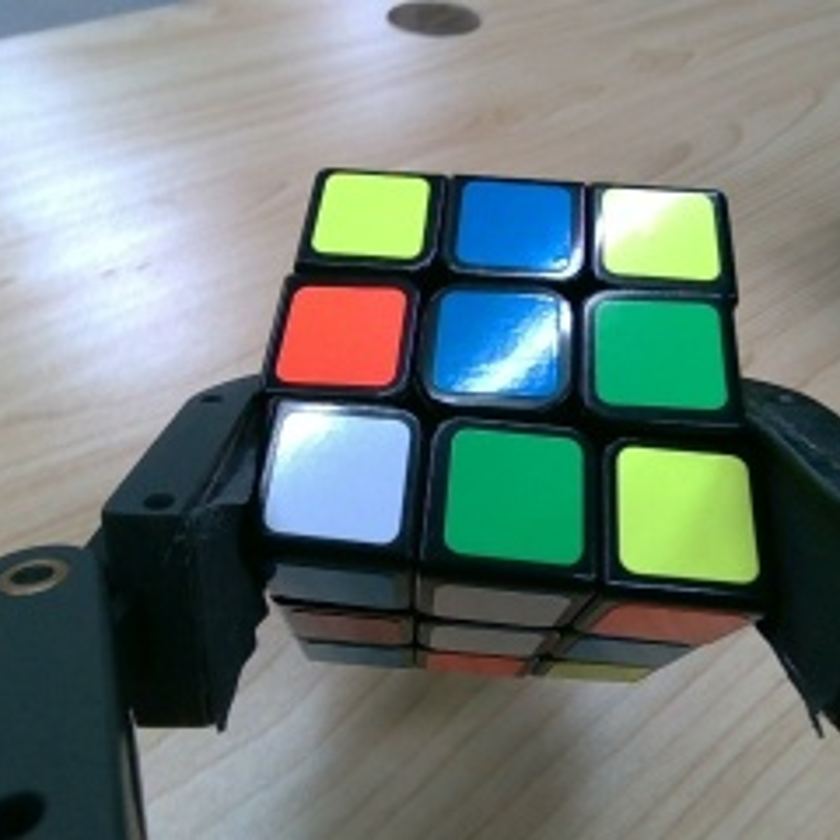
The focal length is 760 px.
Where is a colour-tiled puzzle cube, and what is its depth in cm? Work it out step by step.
Pixel: (512, 512)
Edge pixels: (272, 415), (744, 437)
Apparent size = sqrt((744 - 272)**2 + (437 - 415)**2) = 473 px
Physical size ~ 5.5 cm
Distance from the camera = focal length * physical size / apparent size = 760 * 5.5 / 473 = 8.8 cm
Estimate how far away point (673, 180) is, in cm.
28.7
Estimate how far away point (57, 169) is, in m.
0.274
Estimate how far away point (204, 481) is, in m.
0.078
